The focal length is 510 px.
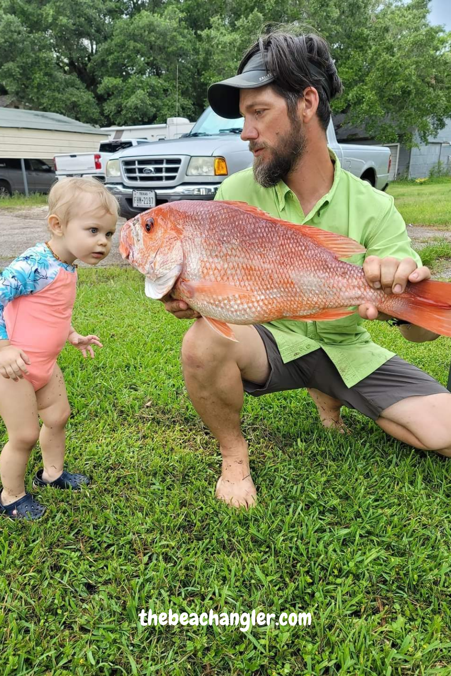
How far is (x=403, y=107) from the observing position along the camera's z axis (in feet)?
89.4

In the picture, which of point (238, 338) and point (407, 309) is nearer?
point (407, 309)

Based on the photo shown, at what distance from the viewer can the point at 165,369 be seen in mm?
4051

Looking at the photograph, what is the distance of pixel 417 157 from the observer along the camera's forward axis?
32.6 meters

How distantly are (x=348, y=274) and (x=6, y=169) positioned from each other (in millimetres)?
21522

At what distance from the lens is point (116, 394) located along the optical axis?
12.0ft

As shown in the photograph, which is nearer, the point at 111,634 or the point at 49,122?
the point at 111,634

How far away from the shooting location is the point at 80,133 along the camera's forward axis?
2453cm

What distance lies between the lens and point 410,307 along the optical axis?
2084 millimetres

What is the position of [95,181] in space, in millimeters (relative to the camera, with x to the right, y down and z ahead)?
(-666, -800, 2596)

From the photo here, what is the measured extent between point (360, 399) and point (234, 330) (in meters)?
0.82

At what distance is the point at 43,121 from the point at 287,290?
26079mm

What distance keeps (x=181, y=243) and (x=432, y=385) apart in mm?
1640

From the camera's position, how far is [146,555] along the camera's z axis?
2242 mm

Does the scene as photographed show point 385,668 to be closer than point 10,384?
Yes

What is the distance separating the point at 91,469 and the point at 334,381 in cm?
146

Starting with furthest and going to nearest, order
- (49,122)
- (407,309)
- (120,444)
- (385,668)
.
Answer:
1. (49,122)
2. (120,444)
3. (407,309)
4. (385,668)

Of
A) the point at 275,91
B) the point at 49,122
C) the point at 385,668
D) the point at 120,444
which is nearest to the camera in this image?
the point at 385,668

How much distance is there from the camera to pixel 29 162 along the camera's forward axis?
21.6 metres

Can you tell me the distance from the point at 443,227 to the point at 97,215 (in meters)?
9.68

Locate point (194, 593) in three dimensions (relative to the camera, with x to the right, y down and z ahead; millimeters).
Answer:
(-128, 1049, 2078)

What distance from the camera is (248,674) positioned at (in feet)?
5.78

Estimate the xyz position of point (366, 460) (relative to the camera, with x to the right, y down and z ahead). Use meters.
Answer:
(0.81, 0.70, 2.91)
